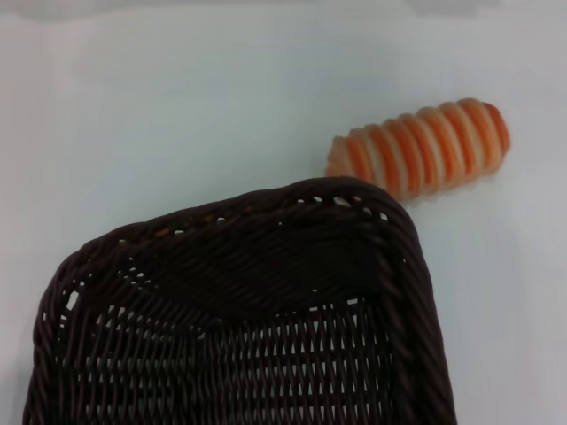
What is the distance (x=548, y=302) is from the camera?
15.78 inches

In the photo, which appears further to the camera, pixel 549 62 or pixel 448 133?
pixel 549 62

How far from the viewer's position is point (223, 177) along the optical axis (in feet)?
1.248

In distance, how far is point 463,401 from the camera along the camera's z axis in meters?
0.358

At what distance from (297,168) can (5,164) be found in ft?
0.640

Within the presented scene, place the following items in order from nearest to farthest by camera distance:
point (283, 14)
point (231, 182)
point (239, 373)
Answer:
point (239, 373)
point (231, 182)
point (283, 14)

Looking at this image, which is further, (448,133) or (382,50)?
(382,50)

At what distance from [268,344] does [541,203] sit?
0.840 feet

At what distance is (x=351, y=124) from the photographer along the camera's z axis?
16.57 inches

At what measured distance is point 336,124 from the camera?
1.371ft

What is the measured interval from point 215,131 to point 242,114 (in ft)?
0.084

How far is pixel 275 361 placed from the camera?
0.317 metres

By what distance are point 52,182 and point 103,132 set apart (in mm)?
49

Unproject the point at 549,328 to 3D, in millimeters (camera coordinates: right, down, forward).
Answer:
(189, 83, 393)

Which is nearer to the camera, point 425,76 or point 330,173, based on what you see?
point 330,173

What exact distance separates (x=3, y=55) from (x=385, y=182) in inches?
11.15

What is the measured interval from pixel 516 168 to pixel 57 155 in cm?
34.9

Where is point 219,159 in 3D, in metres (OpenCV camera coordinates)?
(-0.050, -0.039, 0.385)

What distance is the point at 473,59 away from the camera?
47.4 cm

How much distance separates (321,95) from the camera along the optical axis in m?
0.425

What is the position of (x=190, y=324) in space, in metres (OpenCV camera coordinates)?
(-0.060, 0.067, 0.323)

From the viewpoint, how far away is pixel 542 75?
484mm

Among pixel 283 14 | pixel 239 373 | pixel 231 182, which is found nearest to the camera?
pixel 239 373
